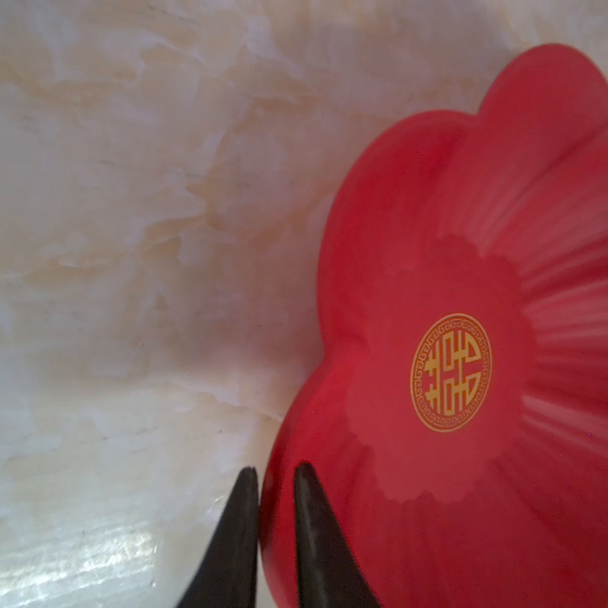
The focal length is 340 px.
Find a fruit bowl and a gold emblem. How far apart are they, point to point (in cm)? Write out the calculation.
Fruit bowl: pixel (486, 416), depth ≈ 18.2 cm
Gold emblem: pixel (452, 359), depth ≈ 16.8 cm
Gap across the image ≈ 4.0 cm
Depth gap = 18.2 - 16.8 = 1.4 cm
Total distance = √(gap across the image² + depth gap²) = √(4.0² + 1.4²) = 4.2 cm
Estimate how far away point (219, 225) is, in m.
0.13
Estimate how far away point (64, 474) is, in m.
0.11
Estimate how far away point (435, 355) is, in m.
0.16
